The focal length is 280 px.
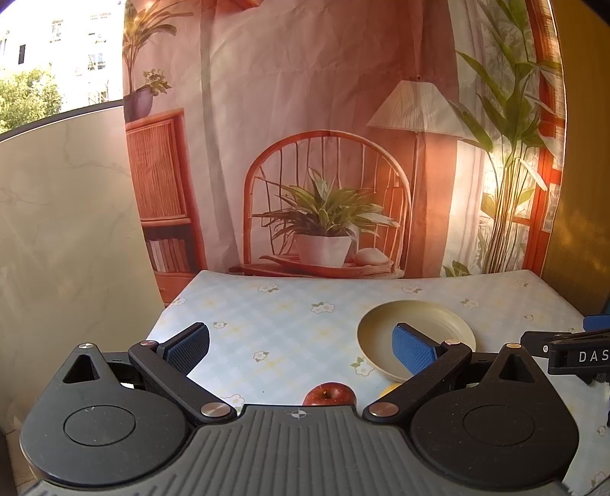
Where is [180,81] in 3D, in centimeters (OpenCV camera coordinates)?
(-28.4, -42.2, 54.6)

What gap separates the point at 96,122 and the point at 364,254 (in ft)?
3.008

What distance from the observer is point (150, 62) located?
521 millimetres

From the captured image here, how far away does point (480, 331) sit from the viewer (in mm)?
423

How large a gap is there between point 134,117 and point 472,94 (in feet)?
2.759

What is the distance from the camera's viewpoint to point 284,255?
737 millimetres

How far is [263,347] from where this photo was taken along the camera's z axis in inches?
17.33

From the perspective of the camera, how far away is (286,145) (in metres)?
0.607

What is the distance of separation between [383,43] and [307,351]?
2.095 ft

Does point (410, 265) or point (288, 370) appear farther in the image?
point (410, 265)

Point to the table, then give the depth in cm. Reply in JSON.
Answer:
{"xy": [282, 324], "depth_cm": 49.0}

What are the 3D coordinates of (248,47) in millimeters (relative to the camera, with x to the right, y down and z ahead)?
(-114, -474, 507)

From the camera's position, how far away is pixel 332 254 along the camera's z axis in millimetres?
708

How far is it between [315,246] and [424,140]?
368 millimetres

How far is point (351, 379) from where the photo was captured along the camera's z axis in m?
0.369

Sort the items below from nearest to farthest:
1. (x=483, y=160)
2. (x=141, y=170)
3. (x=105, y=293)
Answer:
1. (x=483, y=160)
2. (x=141, y=170)
3. (x=105, y=293)

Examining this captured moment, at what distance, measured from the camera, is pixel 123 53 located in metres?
0.506

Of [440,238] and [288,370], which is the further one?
[440,238]
